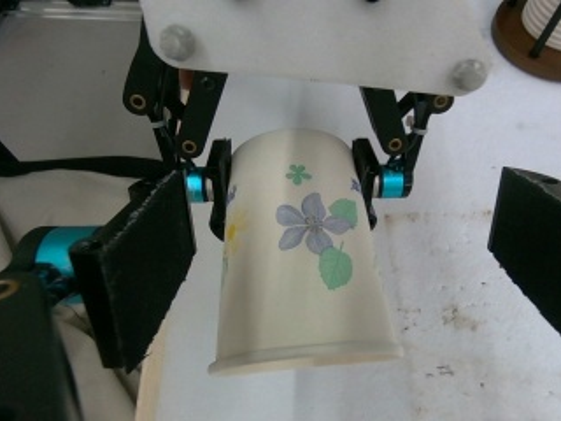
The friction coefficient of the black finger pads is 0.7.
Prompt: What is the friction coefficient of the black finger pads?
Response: 0.7

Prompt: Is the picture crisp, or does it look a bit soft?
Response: A bit soft

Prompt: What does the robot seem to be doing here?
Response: Gripping and handling a paper cup

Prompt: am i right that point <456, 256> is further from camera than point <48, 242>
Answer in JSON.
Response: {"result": true}

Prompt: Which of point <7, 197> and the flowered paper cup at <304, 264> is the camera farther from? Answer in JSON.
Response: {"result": "point <7, 197>"}

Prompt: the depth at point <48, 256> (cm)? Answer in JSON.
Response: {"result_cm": 8.1}

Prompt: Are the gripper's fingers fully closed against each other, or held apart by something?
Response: Held apart, gripping a cup

